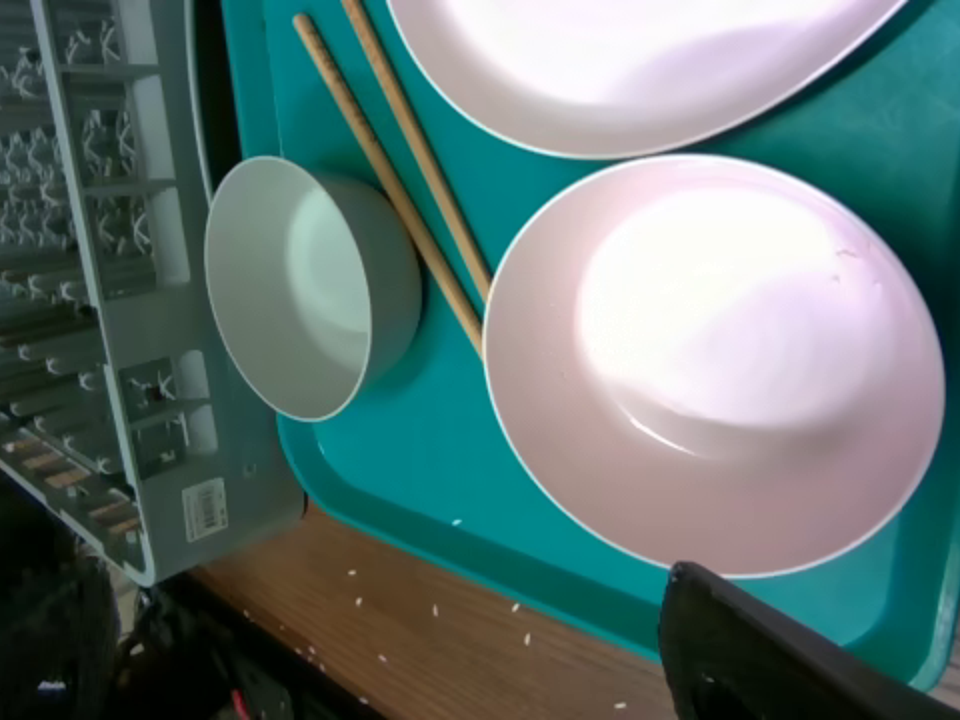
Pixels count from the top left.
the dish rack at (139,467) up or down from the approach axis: down
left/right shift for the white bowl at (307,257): left by 4.2 centimeters
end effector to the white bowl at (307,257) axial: 25.8 centimeters
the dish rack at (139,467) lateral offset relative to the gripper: left by 12.9 centimeters
